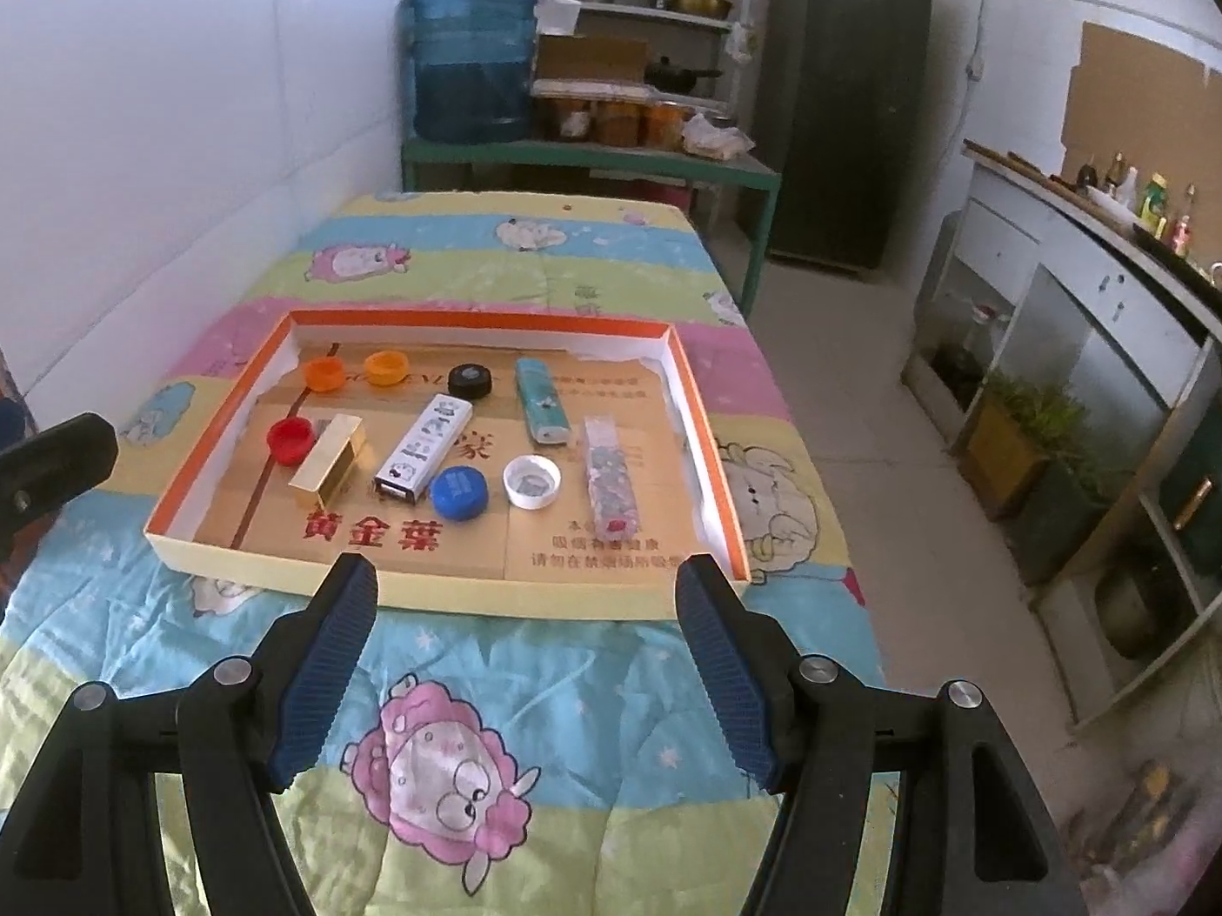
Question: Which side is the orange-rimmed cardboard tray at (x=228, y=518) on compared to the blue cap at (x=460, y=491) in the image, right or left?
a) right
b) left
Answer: b

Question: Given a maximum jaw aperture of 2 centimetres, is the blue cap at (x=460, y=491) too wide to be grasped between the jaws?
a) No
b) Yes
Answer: b

